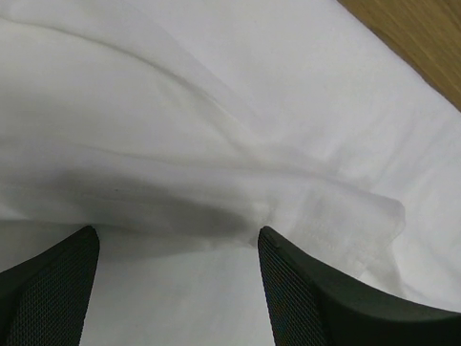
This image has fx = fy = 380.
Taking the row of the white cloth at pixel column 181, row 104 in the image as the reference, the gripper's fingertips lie below it.
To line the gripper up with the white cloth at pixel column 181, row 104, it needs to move 0.3 cm right.
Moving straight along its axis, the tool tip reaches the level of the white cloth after 3.8 cm.
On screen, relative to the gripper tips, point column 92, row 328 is lower.
